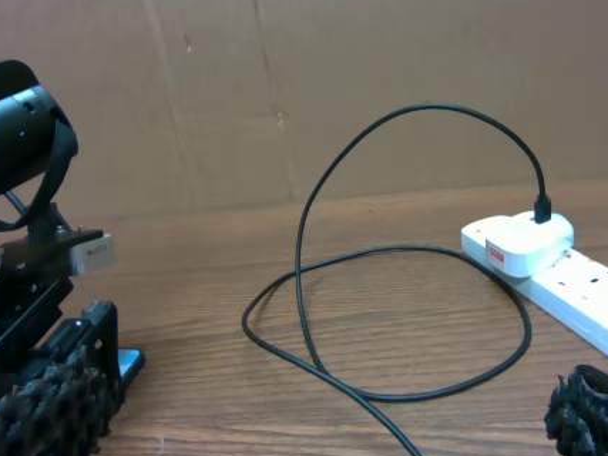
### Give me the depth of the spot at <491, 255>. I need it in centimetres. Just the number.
38.5

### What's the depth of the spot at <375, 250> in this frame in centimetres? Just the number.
49.8

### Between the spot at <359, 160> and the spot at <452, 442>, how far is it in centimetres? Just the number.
40.3

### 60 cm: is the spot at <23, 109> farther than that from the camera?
no

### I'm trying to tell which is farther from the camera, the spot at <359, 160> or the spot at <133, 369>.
spot at <359, 160>

